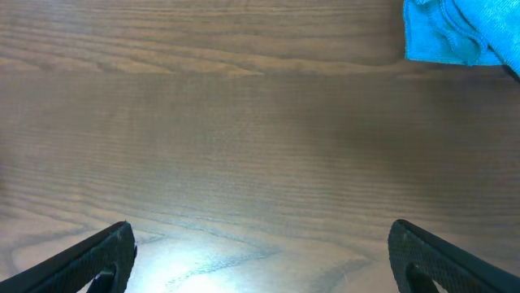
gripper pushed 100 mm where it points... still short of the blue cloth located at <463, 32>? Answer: Yes.
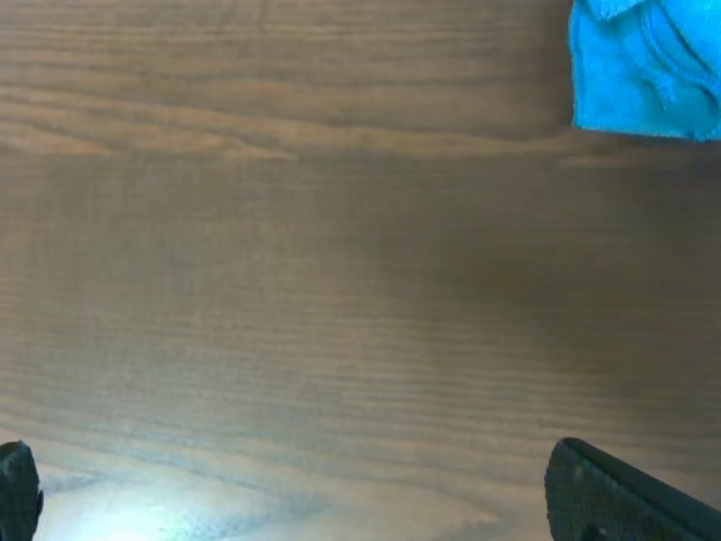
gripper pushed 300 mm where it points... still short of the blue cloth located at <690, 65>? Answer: No.
